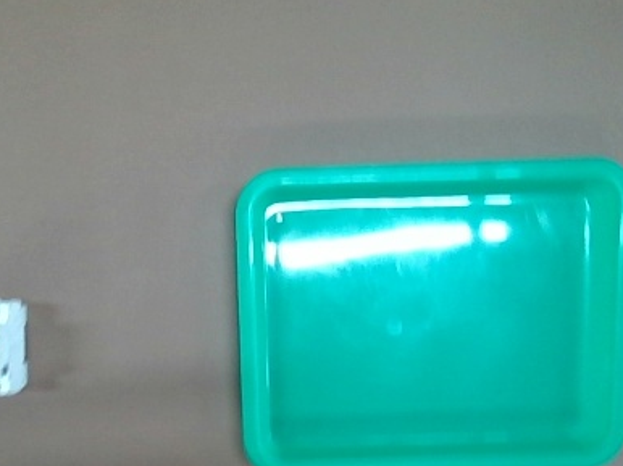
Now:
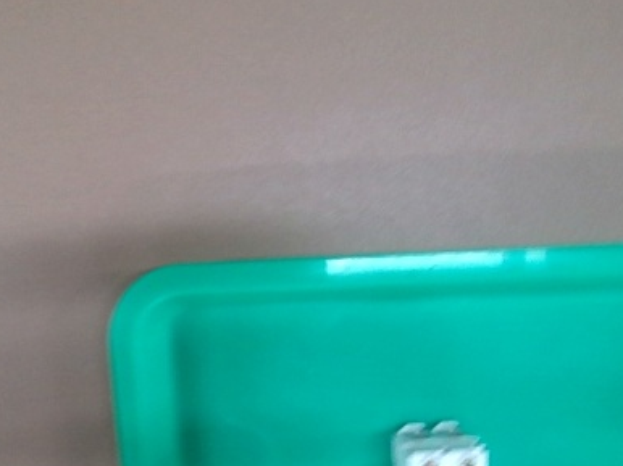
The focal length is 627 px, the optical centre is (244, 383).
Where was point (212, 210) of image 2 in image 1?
[293, 146]
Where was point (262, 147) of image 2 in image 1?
[323, 112]
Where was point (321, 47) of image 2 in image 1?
[357, 59]
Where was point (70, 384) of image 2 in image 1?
[204, 249]
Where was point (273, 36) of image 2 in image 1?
[330, 52]
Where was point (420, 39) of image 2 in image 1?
[410, 56]
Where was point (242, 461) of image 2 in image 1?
[306, 299]
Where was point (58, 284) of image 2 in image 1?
[202, 188]
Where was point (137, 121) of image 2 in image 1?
[254, 96]
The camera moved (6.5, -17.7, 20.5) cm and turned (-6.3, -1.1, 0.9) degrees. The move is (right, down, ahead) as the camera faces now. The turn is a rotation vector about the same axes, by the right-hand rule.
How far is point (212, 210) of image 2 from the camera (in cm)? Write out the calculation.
Match in image 1: (293, 146)
Lens distortion: small
With the camera's turn undone = (293, 146) rotated by (6.3, 1.1, -0.9) degrees = (303, 62)
Disparity in y = 62 - 210 = -148 px
Pixels from centre = 62 - 383 = -321 px
Depth = (focal length * move down - pixels from centre * move ahead) / disparity = (627 * (-17.7) - (-321) * 20.5) / (-148) = (-11097.9 - (-6580.5)) / (-148) = -4517.4 / (-148) = 30.5 cm
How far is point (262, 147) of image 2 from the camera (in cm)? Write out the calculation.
Match in image 1: (323, 112)
Lens distortion: small
With the camera's turn undone = (323, 112) rotated by (6.3, 1.1, -0.9) degrees = (335, 23)
Disparity in y = 23 - 147 = -124 px
Pixels from centre = 23 - 383 = -360 px
Depth = (focal length * move down - pixels from centre * move ahead) / disparity = (627 * (-17.7) - (-360) * 20.5) / (-124) = (-11097.9 - (-7380)) / (-124) = -3717.9 / (-124) = 30.0 cm
